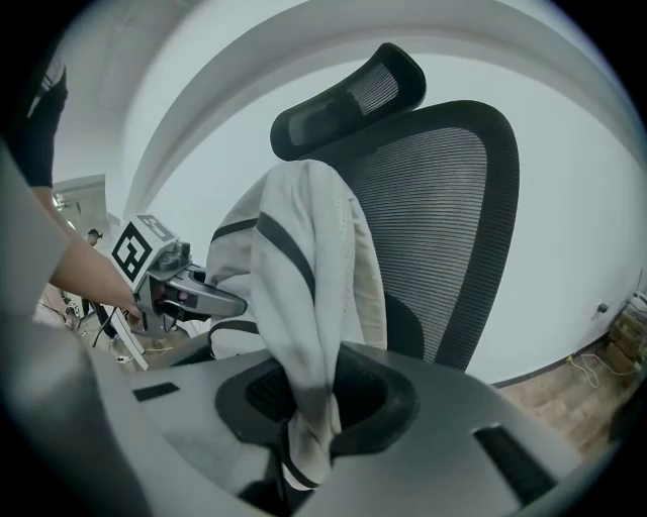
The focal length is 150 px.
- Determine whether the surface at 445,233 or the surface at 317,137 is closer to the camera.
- The surface at 445,233.
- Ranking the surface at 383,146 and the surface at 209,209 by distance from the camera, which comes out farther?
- The surface at 209,209.
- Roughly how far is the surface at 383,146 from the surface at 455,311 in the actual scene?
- 28.2 cm.
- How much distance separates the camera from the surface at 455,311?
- 17.0 cm.
